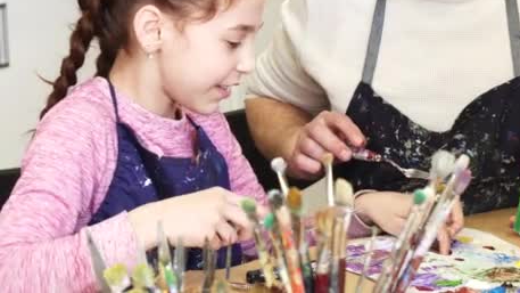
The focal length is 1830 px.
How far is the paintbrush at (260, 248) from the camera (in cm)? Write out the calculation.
Edges: (246, 197), (273, 285)
Real size across the line of sight ≈ 9.3 cm
Size in pixels = √((273 − 246)² + (285 − 197)²) = 92 px
Depth = focal length × real size ÷ size in pixels = 1830 × 9.3 ÷ 92 = 185.0 cm
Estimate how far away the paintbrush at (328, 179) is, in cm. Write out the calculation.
Edges: (328, 152), (329, 207)
Real size across the line of sight ≈ 5.7 cm
Size in pixels = √((329 − 328)² + (207 − 152)²) = 55 px
Depth = focal length × real size ÷ size in pixels = 1830 × 5.7 ÷ 55 = 189.7 cm
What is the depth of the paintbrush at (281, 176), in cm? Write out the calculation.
Edges: (272, 159), (287, 194)
Real size across the line of sight ≈ 4.0 cm
Size in pixels = √((287 − 272)² + (194 − 159)²) = 38 px
Depth = focal length × real size ÷ size in pixels = 1830 × 4.0 ÷ 38 = 192.6 cm
